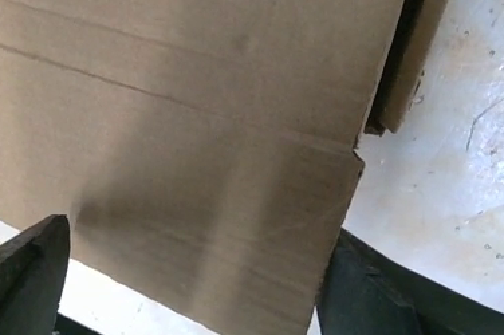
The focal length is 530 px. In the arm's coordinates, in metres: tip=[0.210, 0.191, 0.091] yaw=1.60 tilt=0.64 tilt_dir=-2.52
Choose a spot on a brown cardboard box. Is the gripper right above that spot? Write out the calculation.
Brown cardboard box: pixel (129, 34)
Where the gripper would land: (182, 231)
Gap right in the picture ≈ -0.012 m
Gap up in the picture ≈ 0.054 m
Picture right, in the arm's axes = (cos(yaw), sin(yaw)) = (cos(1.60), sin(1.60)) = (-0.029, 1.000)
Picture up, in the arm's axes = (-sin(yaw), cos(yaw)) = (-1.000, -0.029)
Move = gap right · picture right + gap up · picture up = -0.012 · (-0.029, 1.000) + 0.054 · (-1.000, -0.029) = (-0.054, -0.014) m
Goal = tip + move = (0.210, 0.191) + (-0.054, -0.014) = (0.156, 0.177) m
Length of the move = √((-0.054)² + (-0.014)²) = 0.056 m
Lined up (within 0.02 m)? 0.056 ≥ 0.02, so no
